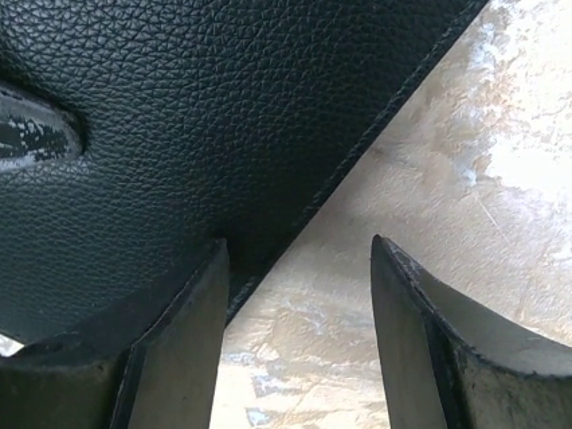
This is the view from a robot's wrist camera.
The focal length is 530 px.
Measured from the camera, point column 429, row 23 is 4in away.
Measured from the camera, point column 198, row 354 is 4in away.
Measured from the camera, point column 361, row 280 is 7in away.
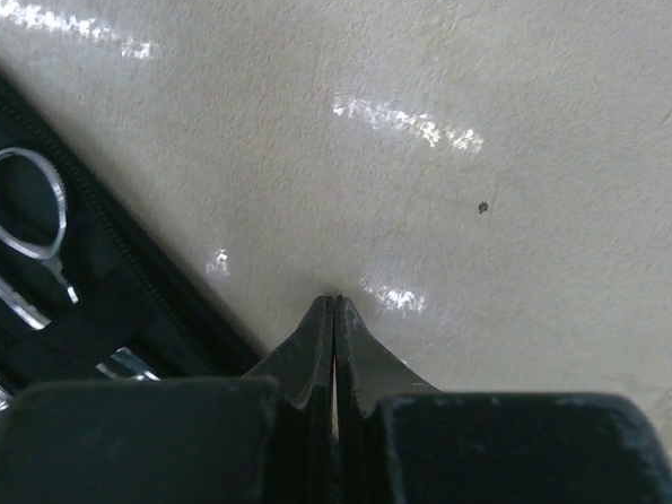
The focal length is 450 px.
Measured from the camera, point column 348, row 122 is 5in away.
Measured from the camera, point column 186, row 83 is 5in away.
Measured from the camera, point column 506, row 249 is 6in away.
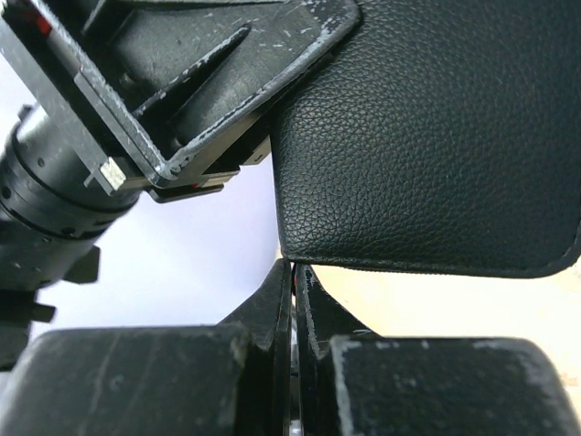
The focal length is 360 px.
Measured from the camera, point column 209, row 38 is 5in away.
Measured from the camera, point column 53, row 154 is 6in away.
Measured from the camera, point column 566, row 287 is 11in away.
